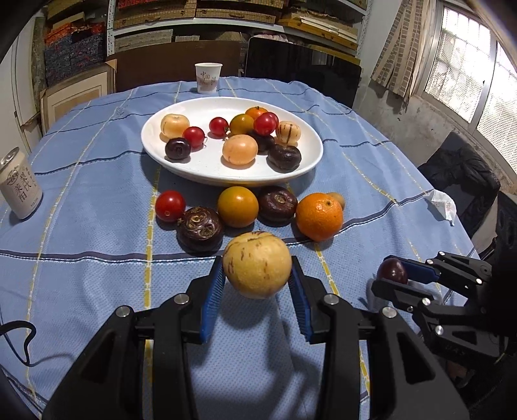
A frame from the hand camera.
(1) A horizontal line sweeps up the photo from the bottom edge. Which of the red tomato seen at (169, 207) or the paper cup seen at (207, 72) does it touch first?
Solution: the red tomato
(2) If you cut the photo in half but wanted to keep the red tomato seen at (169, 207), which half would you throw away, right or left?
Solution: right
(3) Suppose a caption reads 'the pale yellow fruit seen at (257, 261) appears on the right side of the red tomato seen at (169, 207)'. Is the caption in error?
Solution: no
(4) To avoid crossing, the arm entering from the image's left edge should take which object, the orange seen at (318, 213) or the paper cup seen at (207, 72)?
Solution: the paper cup
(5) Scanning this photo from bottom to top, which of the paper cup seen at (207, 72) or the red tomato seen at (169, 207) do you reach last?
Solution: the paper cup
